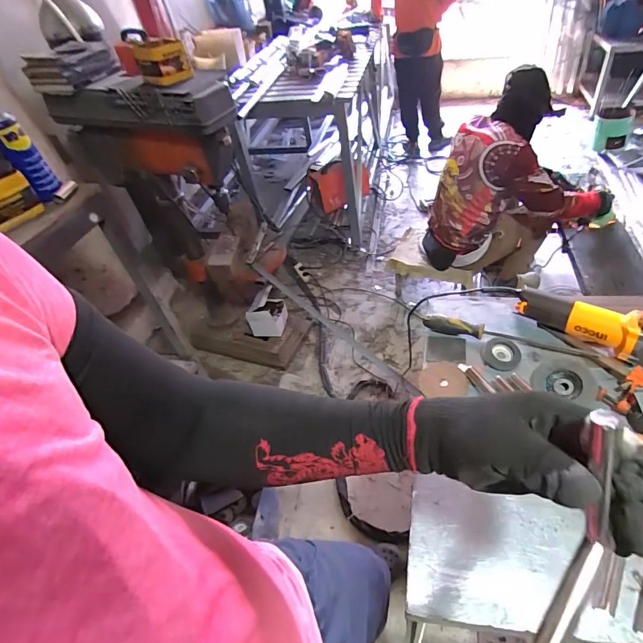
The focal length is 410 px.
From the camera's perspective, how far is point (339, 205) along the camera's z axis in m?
2.507

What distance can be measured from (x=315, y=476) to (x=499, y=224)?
5.734 ft

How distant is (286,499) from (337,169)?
179.5 cm

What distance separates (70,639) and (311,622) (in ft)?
1.030

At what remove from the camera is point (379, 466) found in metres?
0.356

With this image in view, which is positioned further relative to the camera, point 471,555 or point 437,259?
point 437,259

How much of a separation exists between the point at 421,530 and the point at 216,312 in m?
1.801

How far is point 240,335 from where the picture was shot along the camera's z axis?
6.731 feet

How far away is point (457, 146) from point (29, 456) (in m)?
1.824

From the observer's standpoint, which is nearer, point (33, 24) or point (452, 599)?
point (452, 599)

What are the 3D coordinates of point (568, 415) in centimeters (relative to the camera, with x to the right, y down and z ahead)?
(17.4, 6.5, 26.4)

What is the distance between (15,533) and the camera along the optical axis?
0.622 ft

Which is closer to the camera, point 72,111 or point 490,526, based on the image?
point 490,526

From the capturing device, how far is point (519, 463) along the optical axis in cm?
26.2

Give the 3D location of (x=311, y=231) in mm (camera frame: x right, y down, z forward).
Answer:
(-38, -550, 2493)

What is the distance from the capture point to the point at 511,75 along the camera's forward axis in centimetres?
151.5

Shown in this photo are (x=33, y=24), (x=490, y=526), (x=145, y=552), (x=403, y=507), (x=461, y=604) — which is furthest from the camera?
(x=33, y=24)

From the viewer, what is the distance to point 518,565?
47.1 centimetres

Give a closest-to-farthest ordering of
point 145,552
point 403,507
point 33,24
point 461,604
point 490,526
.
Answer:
point 145,552, point 461,604, point 490,526, point 403,507, point 33,24

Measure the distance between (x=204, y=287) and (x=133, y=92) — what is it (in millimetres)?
1137

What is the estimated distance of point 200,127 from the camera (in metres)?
1.265

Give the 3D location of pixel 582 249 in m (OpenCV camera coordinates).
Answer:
(1.117, -0.310, 1.592)

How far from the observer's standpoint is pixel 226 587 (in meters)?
0.304
